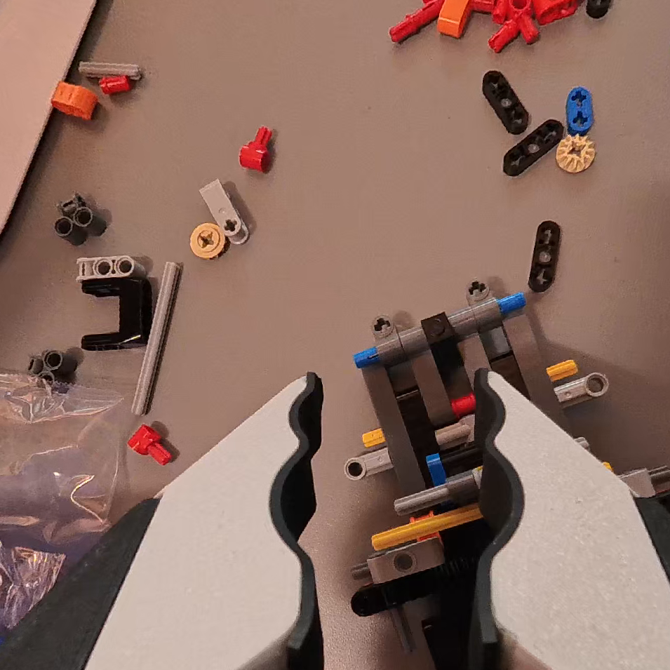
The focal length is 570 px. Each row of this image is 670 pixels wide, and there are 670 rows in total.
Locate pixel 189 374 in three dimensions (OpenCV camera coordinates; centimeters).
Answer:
(-5.0, 1.7, 20.9)

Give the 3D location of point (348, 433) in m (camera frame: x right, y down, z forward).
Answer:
(0.006, 0.036, 0.191)

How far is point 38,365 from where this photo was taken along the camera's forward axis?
0.215 meters

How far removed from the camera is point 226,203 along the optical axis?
0.215 m

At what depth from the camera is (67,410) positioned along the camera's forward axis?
20.7 cm

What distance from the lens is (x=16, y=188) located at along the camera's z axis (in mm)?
240

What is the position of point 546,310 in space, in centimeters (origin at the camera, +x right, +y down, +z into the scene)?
(7.2, -0.6, 18.8)

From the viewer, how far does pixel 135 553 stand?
81 millimetres

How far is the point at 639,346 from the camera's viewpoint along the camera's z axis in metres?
0.178

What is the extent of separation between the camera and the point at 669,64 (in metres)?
0.203

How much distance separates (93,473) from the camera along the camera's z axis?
20.4cm

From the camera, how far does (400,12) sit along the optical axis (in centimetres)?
23.0
